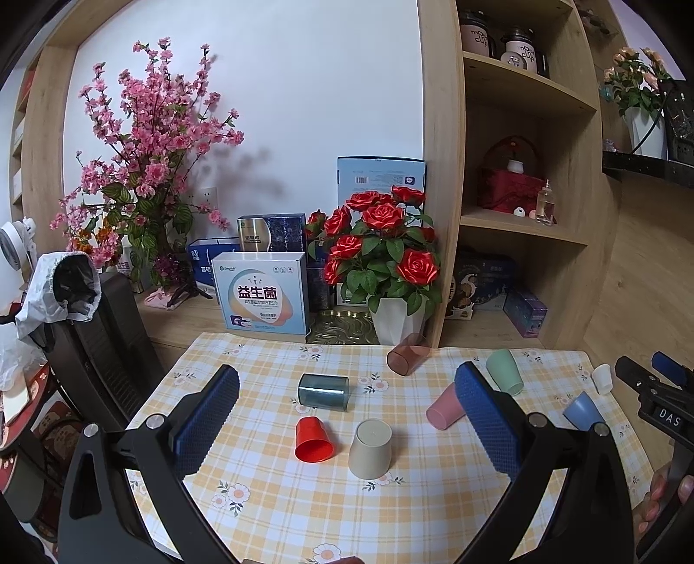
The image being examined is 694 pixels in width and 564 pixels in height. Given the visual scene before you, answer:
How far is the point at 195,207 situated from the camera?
90.1 cm

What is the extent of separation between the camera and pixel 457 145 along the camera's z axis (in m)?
0.447

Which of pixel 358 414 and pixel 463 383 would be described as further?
pixel 358 414

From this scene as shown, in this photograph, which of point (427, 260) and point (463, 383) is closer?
point (463, 383)

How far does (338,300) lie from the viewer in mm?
937

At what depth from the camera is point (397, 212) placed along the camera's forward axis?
47.4cm

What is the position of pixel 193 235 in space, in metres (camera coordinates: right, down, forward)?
(-0.649, -0.227, 0.995)

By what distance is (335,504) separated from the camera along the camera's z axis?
314mm

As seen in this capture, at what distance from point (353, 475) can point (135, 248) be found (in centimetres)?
110.2

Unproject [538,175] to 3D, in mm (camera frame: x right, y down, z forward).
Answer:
(671, -391, 686)

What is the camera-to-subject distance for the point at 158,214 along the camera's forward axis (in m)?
0.804

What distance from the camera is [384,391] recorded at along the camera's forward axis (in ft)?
1.796

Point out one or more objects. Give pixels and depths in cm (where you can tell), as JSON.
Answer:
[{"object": "pink blossom plant", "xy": [139, 174], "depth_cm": 64.9}, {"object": "beige cup", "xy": [370, 449], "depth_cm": 32.4}, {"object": "checked tablecloth", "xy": [304, 499], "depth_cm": 32.0}, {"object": "clear brown cup", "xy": [408, 354]}, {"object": "clear blue-grey cup", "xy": [323, 391]}, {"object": "red cup", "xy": [313, 439], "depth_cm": 37.2}]

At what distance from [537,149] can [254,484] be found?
1198 mm

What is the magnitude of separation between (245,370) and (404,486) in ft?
1.453

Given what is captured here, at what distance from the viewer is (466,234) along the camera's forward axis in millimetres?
862

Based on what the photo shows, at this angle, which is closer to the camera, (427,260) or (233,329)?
(427,260)

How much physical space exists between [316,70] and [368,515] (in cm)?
116.3
